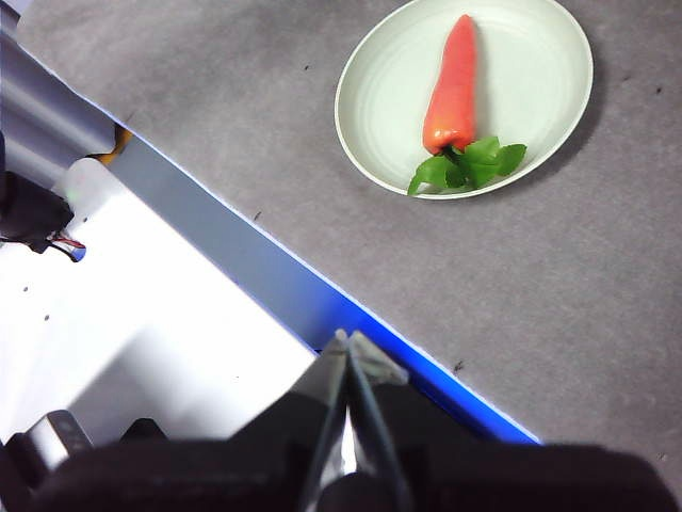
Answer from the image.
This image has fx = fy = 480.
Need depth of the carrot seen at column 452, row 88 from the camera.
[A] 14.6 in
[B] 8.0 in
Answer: [A]
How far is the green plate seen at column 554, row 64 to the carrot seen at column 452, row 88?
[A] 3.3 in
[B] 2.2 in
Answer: [A]
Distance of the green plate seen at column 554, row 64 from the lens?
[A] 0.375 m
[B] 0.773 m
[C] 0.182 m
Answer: [A]
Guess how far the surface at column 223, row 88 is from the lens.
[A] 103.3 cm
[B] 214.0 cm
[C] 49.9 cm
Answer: [C]
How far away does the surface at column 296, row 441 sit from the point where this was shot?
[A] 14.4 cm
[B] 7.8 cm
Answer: [B]
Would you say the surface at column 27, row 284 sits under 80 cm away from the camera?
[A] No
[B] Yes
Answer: [B]
